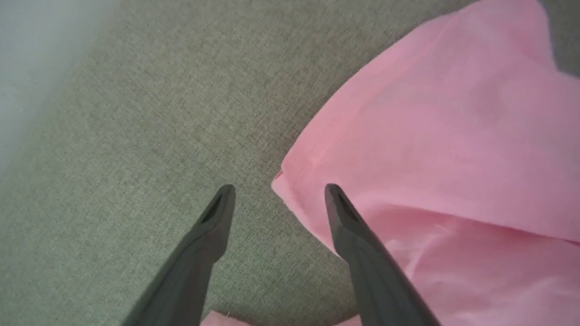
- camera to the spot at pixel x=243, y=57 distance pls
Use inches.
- 6.6 inches.
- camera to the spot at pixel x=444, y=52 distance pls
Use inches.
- 5.9 inches.
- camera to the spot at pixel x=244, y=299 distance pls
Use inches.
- 5.8 inches.
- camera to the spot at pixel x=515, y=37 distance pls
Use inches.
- 5.6 inches.
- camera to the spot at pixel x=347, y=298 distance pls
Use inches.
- 5.7 inches.
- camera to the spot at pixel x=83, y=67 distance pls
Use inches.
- 6.9 inches.
